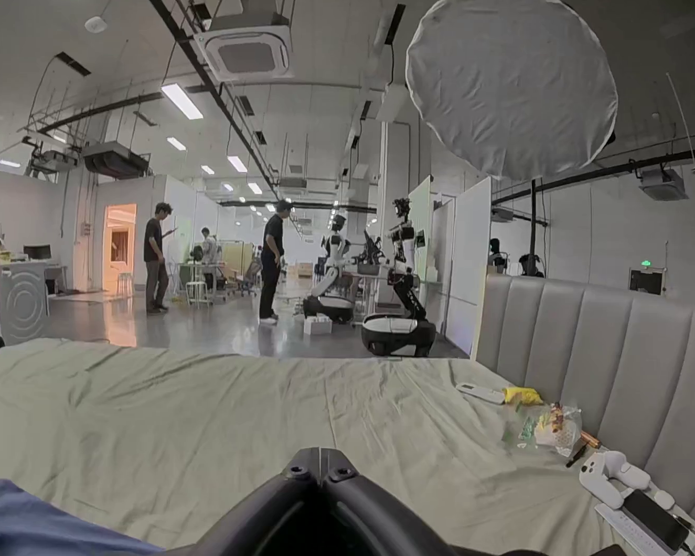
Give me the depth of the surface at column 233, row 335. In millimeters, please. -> 3313 mm or so.
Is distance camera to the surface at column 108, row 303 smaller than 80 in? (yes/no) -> No.
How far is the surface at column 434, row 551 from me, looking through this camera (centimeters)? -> Its depth is about 4.5 cm.
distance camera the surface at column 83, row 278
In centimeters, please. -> It's roughly 525.7 cm from the lens.
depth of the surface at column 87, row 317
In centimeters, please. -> Roughly 342.2 cm.
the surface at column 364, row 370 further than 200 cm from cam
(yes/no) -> No.
